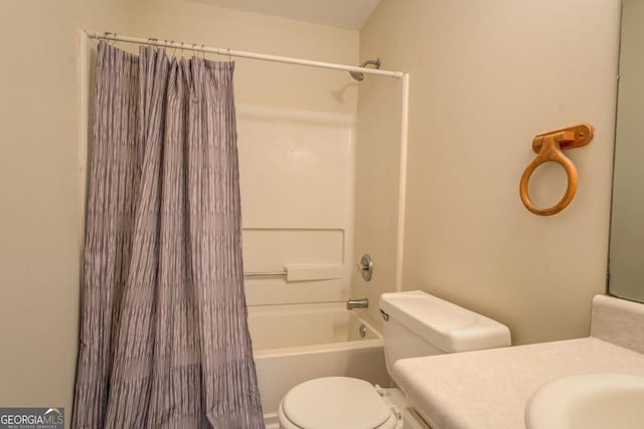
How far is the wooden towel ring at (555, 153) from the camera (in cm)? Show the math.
Endpoints: (570, 126), (542, 216)
True span ≈ 24.5 cm
Span in the image = √((570 - 542)² + (216 - 126)²) = 94 px
Focal length ≈ 300 px
Distance from the camera = focal length × true span / span in the image = 300 × 24.5 / 94 = 78.2 cm
